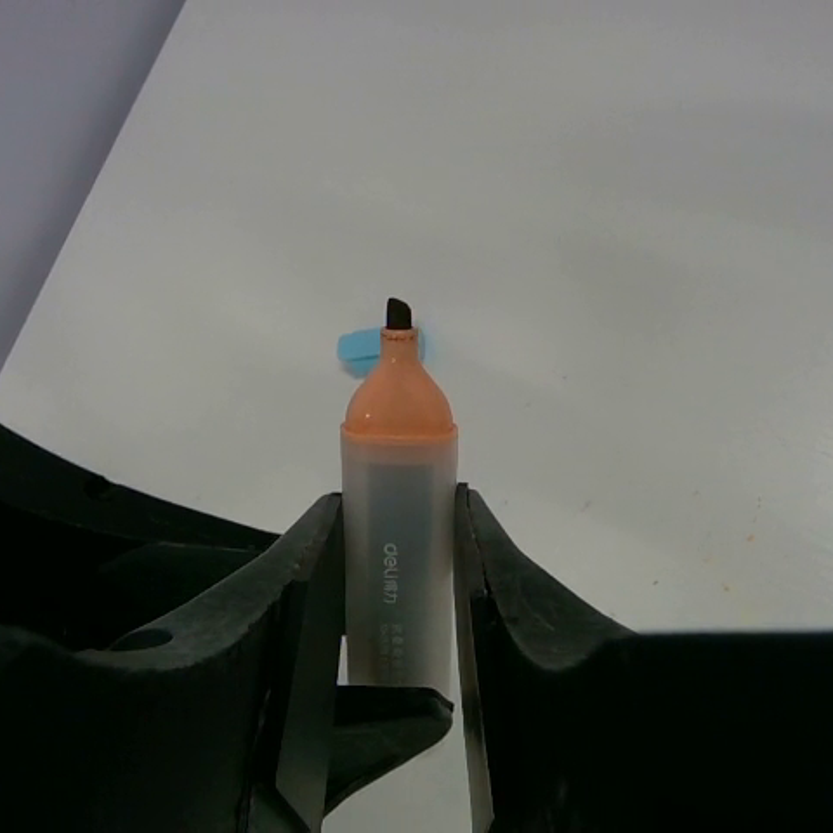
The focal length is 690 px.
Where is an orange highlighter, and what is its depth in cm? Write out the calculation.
Position in the image: (398, 504)
Edges: (399, 301), (399, 686)
Size in the image = 686 - 301 = 385 px
Actual size ≈ 8.0 cm
Depth = focal length · actual size / size in the image = 690 · 8.0 / 385 = 14.3 cm
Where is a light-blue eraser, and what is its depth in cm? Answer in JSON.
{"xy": [361, 349], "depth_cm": 36.5}
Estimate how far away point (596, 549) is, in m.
0.29
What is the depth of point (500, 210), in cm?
35.9
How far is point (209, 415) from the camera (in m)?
0.42
